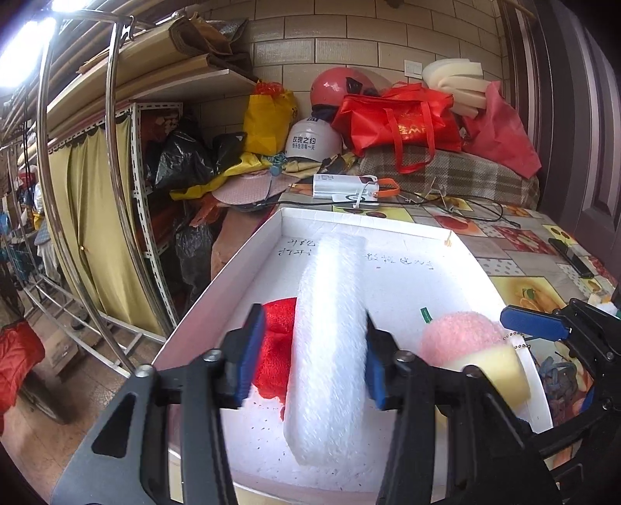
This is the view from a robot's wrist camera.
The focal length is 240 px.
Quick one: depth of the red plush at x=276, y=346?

12.0cm from the camera.

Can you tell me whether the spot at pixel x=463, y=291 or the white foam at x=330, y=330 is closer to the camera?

The closer one is the white foam at x=330, y=330.

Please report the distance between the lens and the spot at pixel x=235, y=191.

I'd estimate 76.9cm.

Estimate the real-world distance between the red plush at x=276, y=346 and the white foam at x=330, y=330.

They're about 4.2cm apart.

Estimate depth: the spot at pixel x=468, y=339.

Looks like 12.6cm.

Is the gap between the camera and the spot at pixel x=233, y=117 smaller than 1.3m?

yes

